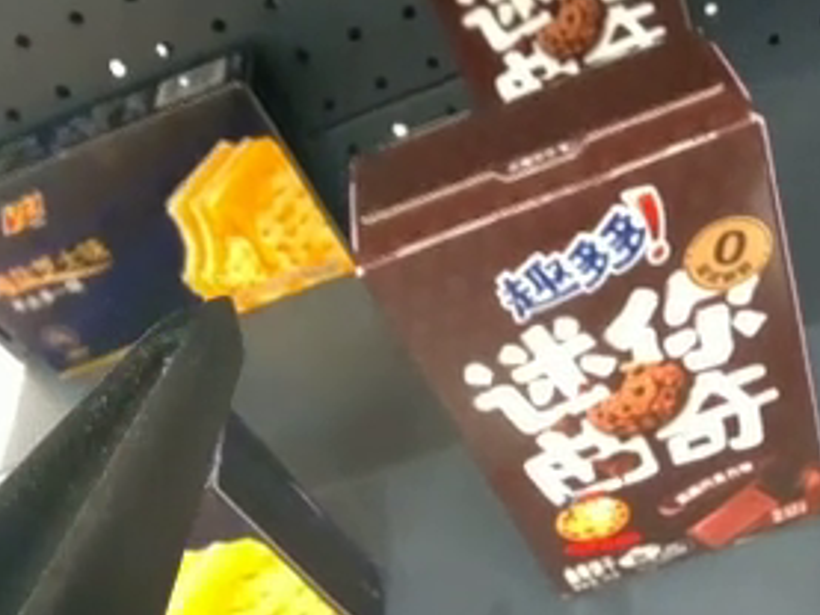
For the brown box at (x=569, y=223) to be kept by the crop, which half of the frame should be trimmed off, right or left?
Left.
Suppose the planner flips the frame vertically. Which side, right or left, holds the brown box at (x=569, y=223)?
Right.
